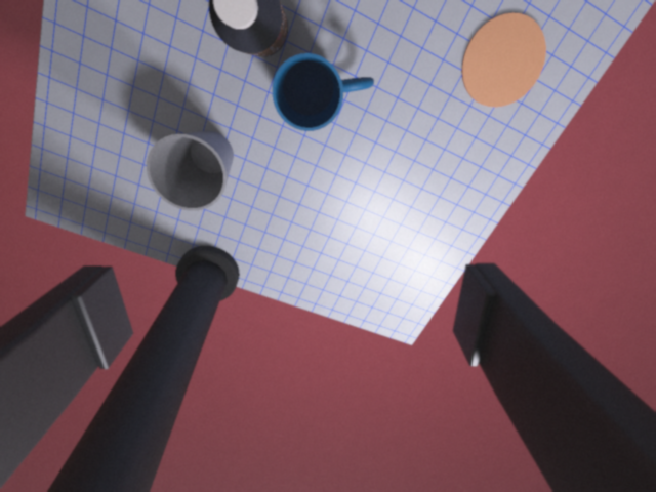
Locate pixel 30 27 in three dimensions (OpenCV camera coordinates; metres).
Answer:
(-0.880, -0.647, 1.040)

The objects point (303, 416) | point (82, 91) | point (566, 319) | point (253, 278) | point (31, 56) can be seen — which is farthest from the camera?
point (303, 416)

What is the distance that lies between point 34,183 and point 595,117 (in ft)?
5.166

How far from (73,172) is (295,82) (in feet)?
1.025

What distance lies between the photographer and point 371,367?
5.643 feet

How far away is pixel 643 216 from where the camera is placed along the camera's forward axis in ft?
4.653

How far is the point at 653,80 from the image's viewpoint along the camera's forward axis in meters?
1.188

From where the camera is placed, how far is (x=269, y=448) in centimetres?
195.9

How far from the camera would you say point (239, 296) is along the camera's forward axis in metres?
1.500

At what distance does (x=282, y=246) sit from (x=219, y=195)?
162 millimetres

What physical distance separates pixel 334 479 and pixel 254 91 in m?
2.324

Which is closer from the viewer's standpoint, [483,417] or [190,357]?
[190,357]

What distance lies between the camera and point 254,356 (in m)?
1.653

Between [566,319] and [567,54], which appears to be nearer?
[567,54]

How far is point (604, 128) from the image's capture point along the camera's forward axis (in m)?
1.253

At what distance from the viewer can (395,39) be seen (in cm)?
40.8

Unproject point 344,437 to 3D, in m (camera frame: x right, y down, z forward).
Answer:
(0.094, 1.057, 1.946)
